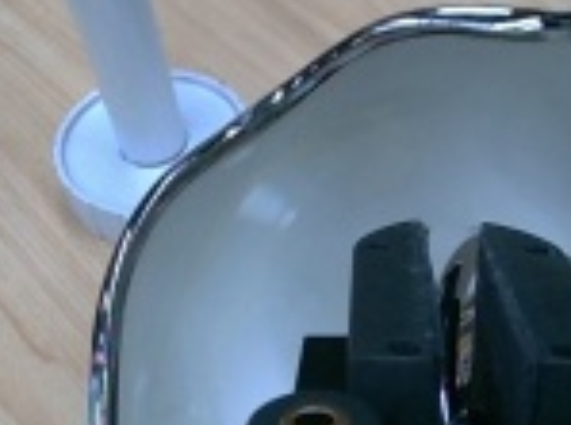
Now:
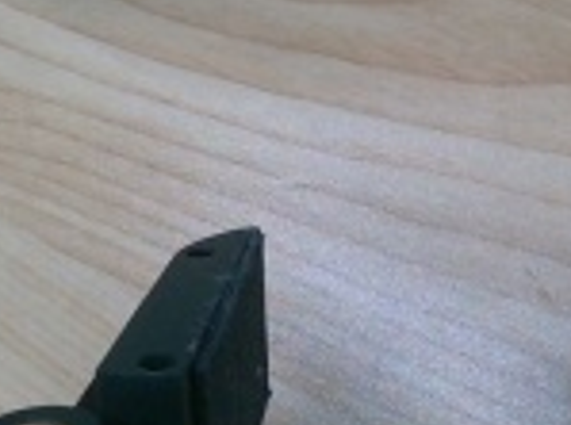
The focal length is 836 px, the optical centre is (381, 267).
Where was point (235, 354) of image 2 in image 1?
on the gripper
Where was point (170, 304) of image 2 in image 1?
on the gripper
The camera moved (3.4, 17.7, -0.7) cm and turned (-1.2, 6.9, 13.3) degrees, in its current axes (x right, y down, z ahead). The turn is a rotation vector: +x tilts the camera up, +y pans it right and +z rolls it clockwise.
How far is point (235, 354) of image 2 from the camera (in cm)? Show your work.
In image 1: it moves with the camera, so can't triangulate
Depth: about 8.2 cm
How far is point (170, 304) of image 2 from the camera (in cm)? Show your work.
In image 1: it moves with the camera, so can't triangulate
Depth: about 8.2 cm
